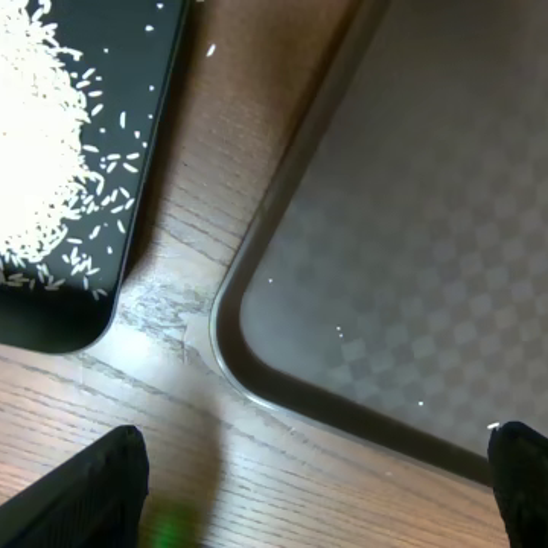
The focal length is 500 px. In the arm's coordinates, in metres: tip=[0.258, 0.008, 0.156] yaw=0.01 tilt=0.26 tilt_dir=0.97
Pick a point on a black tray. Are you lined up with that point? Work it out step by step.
Black tray: pixel (40, 320)
Going straight down, the gripper lands at: (270, 262)
Error right in the picture ≈ -0.109 m
Error up in the picture ≈ -0.023 m
Picture right, in the arm's axes = (cos(yaw), sin(yaw)) = (cos(0.01), sin(0.01)) = (1.000, 0.010)
Picture up, in the arm's axes = (-sin(yaw), cos(yaw)) = (-0.010, 1.000)
Move = error right · picture right + error up · picture up = -0.109 · (1.000, 0.010) + (-0.023) · (-0.010, 1.000) = (-0.109, -0.024) m
Goal = tip + move = (0.258, 0.008) + (-0.109, -0.024) = (0.149, -0.016) m
Distance to move = √((-0.109)² + (-0.024)²) = 0.112 m
Lined up (within 0.02 m)? 0.112 ≥ 0.02, so no
